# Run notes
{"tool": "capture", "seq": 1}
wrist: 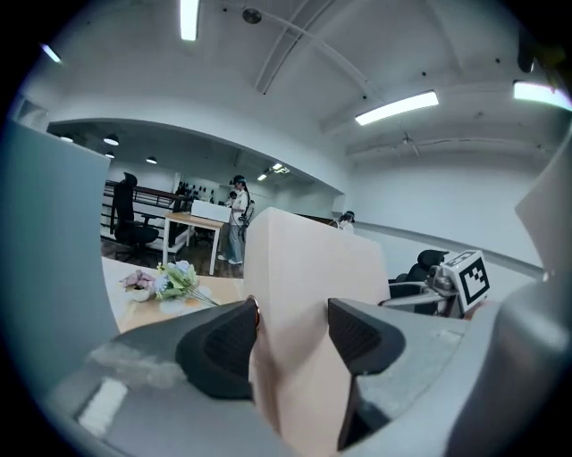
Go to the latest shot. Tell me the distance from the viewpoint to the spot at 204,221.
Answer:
1.70 metres
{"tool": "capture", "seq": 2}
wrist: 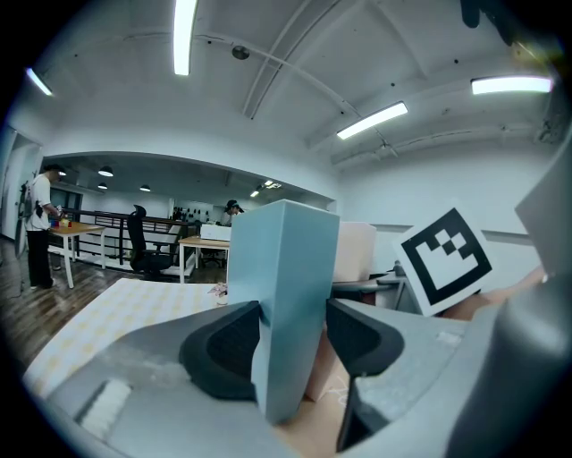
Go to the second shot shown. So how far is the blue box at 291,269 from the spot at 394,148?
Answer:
3.37 metres
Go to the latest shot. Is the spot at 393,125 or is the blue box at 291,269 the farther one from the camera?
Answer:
The spot at 393,125
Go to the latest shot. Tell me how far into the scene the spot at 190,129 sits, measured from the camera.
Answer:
1.80 metres
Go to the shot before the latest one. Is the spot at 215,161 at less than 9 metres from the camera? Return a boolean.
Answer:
True
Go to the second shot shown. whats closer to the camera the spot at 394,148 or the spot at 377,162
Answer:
The spot at 394,148
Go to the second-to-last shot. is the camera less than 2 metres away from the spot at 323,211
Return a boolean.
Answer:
False
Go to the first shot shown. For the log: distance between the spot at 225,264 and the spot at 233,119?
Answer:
2.62 metres
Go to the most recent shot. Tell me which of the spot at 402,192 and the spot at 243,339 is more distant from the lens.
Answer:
The spot at 402,192
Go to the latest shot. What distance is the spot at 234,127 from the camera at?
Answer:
2.19 metres
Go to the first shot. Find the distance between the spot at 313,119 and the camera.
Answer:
2.49 metres
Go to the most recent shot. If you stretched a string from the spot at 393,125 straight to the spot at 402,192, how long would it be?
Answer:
1.32 metres
